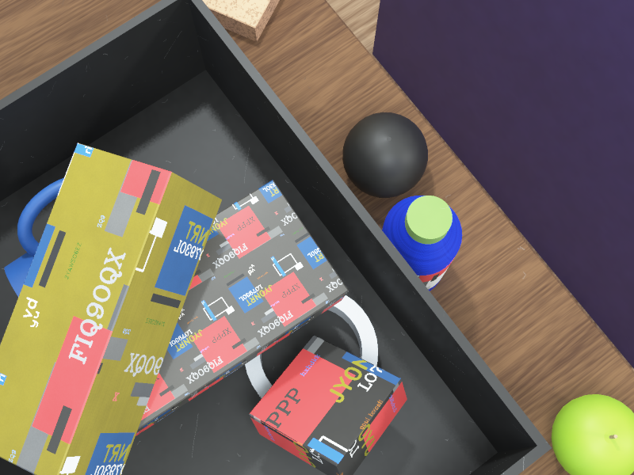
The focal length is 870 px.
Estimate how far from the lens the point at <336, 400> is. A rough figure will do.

about 0.59 meters

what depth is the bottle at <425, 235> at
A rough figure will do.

about 0.57 meters

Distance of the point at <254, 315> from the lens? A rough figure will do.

about 0.58 meters

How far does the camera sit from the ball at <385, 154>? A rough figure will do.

about 0.64 meters

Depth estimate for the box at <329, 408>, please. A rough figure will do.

about 0.58 meters

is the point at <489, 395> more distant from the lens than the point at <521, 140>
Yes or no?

no

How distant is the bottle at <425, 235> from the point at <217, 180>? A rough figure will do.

about 0.21 meters

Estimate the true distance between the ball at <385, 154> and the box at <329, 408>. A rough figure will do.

about 0.19 meters

